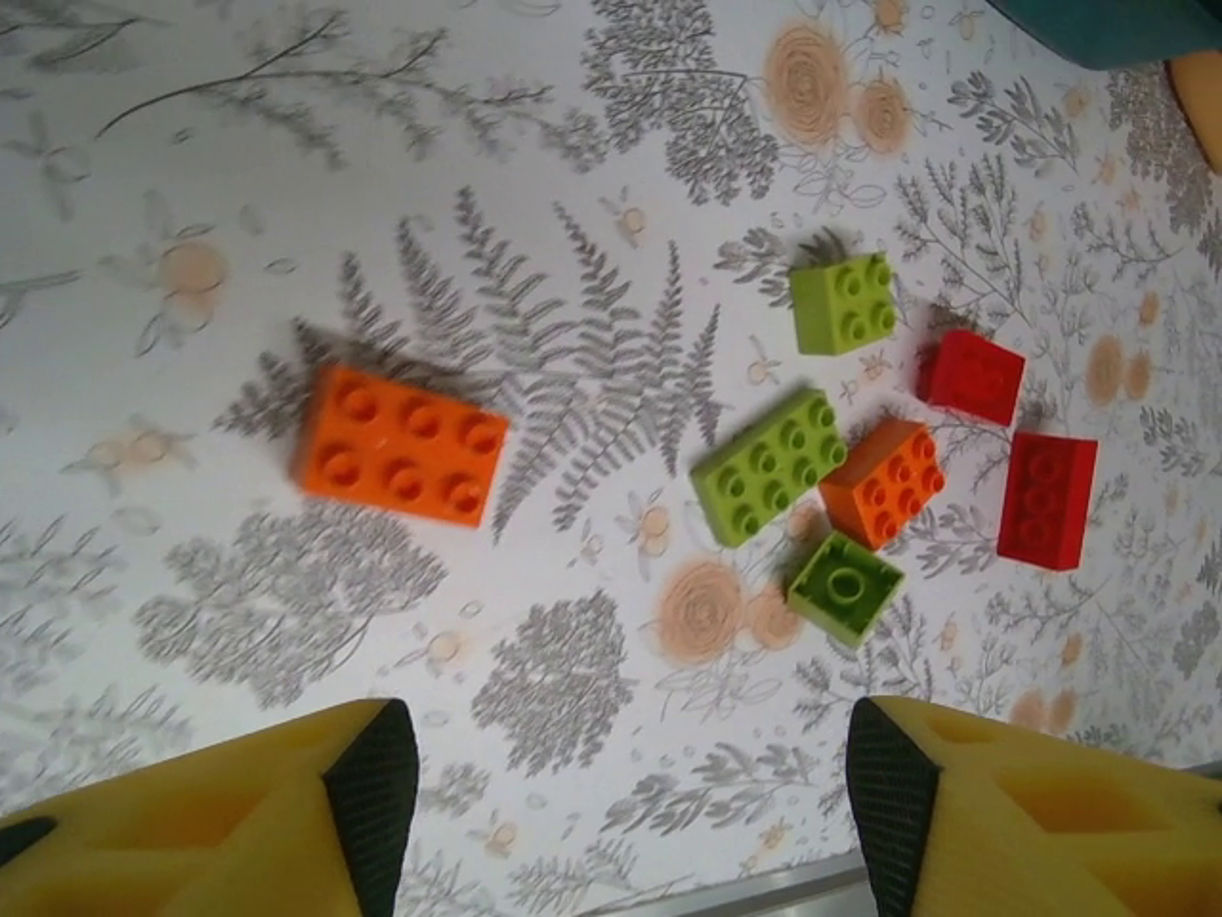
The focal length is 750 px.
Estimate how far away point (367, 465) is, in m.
0.183
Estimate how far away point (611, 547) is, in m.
0.249
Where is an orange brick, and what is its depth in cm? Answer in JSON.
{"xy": [400, 444], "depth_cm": 18.7}
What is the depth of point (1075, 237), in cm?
37.3
